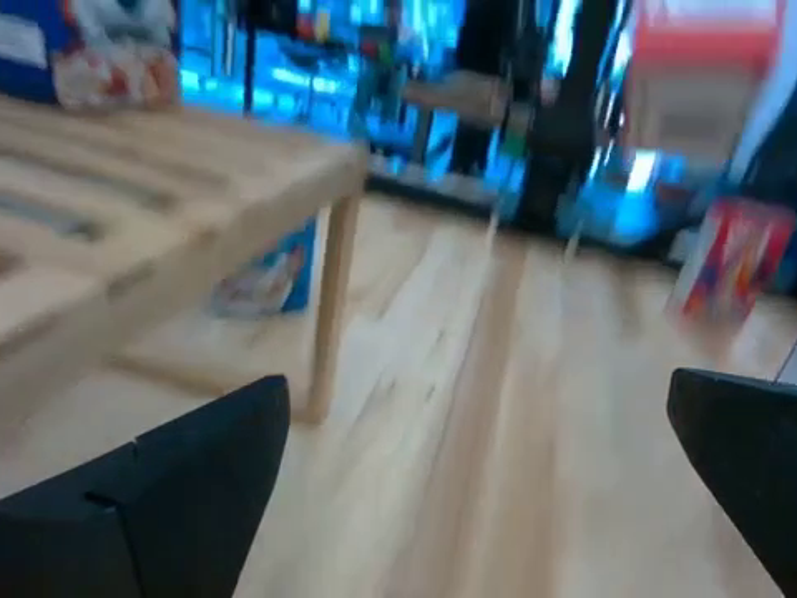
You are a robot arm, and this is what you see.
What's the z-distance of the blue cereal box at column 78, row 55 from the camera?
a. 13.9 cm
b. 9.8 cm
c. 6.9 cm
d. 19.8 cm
d
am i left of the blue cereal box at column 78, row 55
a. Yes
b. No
b
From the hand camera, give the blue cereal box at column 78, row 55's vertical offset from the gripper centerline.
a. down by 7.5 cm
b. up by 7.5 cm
b
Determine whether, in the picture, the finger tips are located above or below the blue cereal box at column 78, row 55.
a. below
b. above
a
